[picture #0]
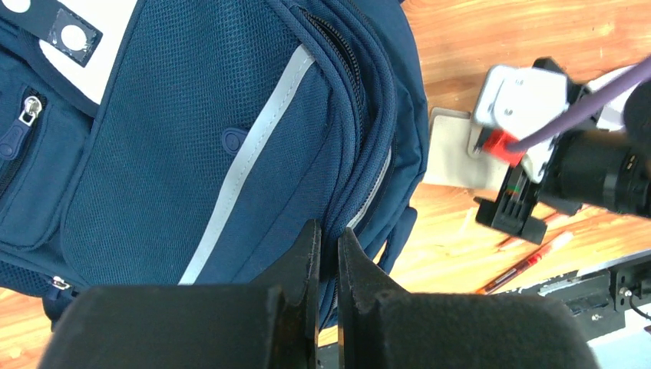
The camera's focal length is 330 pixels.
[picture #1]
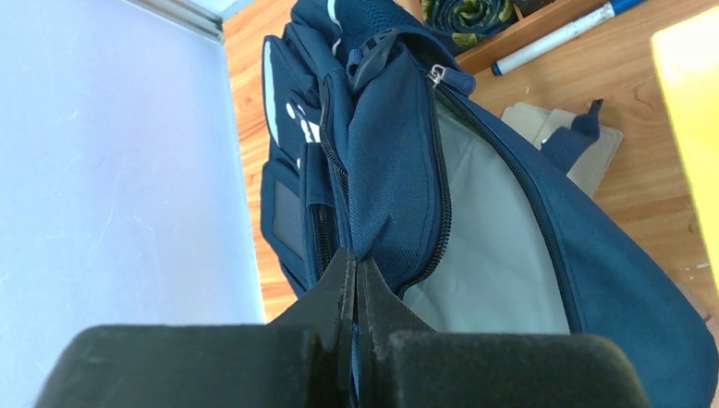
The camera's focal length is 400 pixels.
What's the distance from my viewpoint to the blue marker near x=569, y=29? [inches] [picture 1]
15.0 in
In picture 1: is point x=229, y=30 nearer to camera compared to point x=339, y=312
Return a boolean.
false
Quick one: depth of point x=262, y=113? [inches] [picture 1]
24.1 in
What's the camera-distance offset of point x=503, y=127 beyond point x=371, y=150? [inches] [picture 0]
3.2 in
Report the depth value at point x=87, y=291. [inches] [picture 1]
17.9 in
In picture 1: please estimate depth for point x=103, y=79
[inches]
20.7 in
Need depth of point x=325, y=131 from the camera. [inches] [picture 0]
5.6 in
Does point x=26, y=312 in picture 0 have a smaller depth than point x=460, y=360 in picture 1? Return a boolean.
false
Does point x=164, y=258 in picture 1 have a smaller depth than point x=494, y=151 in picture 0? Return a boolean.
false
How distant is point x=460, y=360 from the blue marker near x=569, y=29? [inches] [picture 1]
17.2 in
